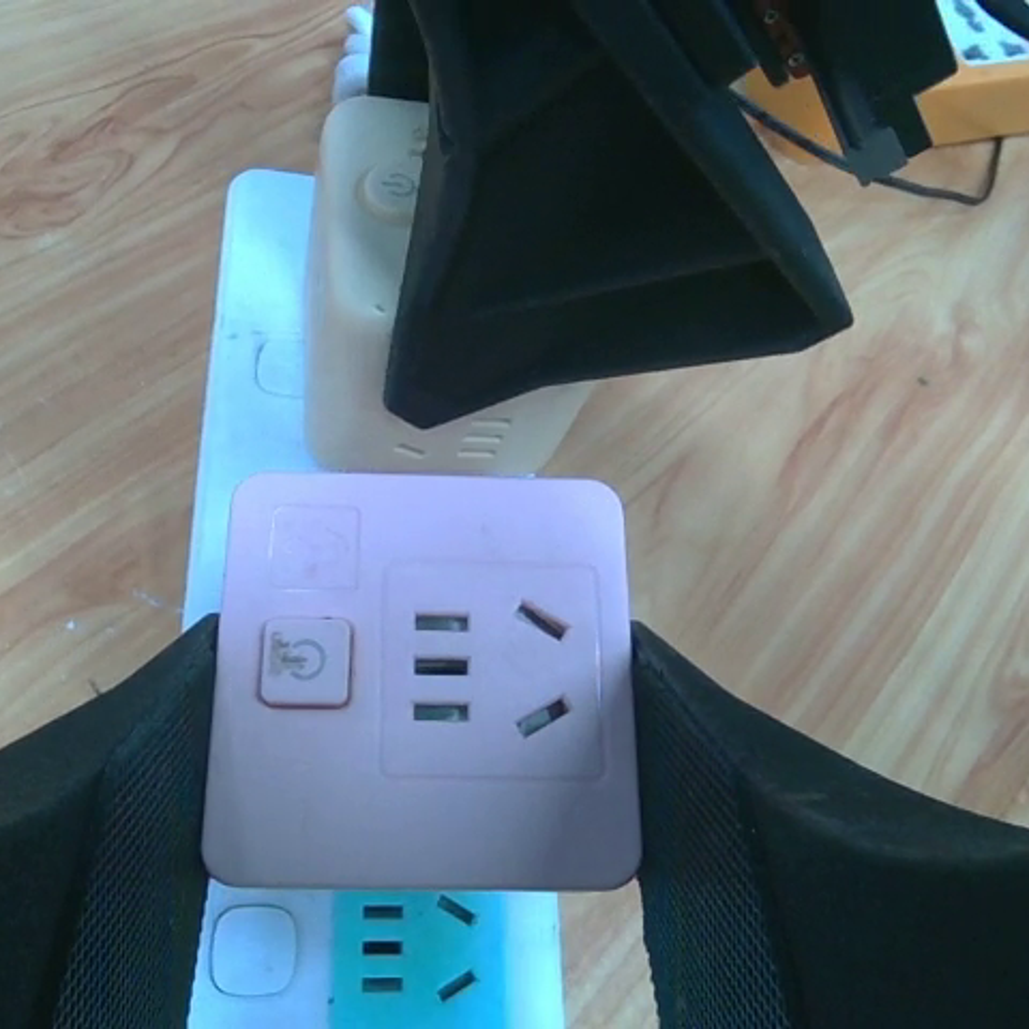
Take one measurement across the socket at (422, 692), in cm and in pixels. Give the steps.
Real size ≈ 5.6 cm
Edges: (422, 476), (422, 888)
Size in the image = 888 - 476 = 412 px
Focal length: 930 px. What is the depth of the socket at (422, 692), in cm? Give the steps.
Distance from the camera = focal length · real size / size in the image = 930 · 5.6 / 412 = 12.6 cm
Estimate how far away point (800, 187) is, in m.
0.328
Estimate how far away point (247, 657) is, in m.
0.128
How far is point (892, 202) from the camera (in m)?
0.337
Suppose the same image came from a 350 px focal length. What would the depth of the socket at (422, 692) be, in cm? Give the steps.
Distance from the camera = focal length · real size / size in the image = 350 · 5.6 / 412 = 4.8 cm
